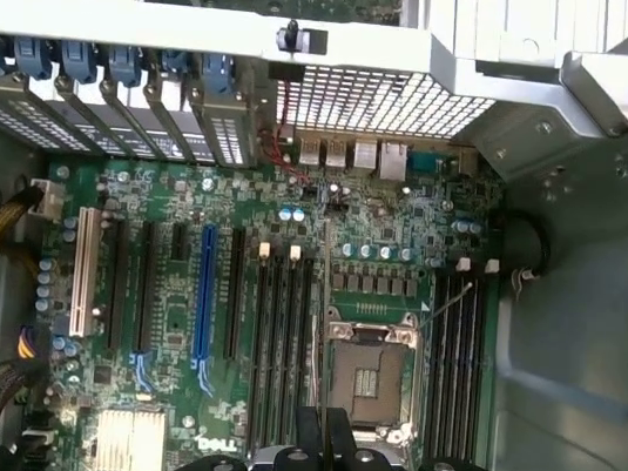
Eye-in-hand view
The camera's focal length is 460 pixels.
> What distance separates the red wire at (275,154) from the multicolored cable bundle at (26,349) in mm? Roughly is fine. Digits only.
200
